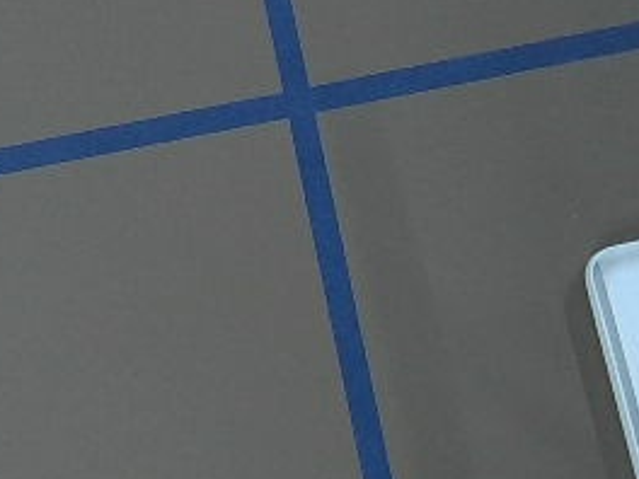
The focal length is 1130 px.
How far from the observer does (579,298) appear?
0.41 m

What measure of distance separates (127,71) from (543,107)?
15.4cm

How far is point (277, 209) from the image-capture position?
1.343 ft

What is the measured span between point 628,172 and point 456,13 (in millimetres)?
85

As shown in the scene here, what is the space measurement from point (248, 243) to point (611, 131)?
5.44 inches

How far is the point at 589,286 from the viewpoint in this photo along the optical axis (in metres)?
0.41

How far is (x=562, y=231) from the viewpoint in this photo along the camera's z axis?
16.25 inches

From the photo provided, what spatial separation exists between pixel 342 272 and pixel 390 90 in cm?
7.0

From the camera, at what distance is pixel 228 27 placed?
41.6 cm

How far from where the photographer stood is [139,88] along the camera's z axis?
412mm

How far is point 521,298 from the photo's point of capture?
0.41 metres

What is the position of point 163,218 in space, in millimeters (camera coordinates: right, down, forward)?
(-57, -7, 407)

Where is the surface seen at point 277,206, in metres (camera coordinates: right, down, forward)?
(-0.015, -0.012, 0.409)

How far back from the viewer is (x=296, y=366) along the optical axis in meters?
0.40

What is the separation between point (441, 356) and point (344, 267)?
0.05 m

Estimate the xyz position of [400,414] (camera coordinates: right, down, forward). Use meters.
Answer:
(0.028, 0.062, 0.403)

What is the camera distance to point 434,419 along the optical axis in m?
0.40

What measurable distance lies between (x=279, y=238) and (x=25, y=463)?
4.74 inches
